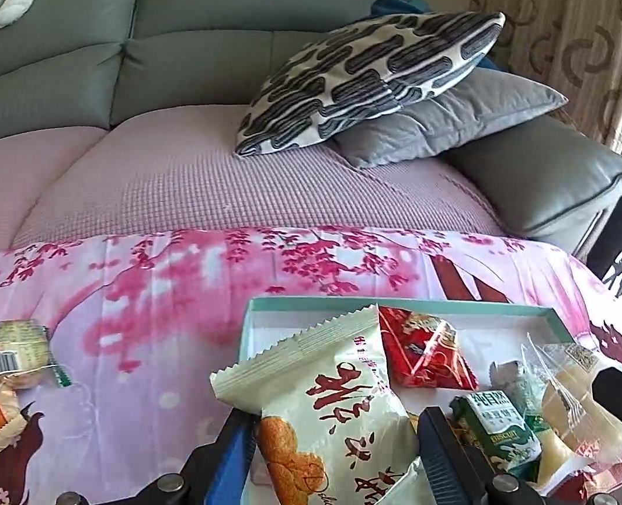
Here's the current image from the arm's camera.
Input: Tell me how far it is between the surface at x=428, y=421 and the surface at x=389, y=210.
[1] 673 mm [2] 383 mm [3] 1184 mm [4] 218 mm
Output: 2
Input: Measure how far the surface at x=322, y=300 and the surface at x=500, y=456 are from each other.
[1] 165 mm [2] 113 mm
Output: 1
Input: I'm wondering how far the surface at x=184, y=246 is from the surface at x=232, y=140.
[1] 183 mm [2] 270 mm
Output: 2
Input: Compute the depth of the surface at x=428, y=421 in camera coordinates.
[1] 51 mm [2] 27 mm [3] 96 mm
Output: 3
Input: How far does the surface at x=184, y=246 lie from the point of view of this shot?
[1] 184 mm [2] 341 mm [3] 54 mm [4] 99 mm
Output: 2
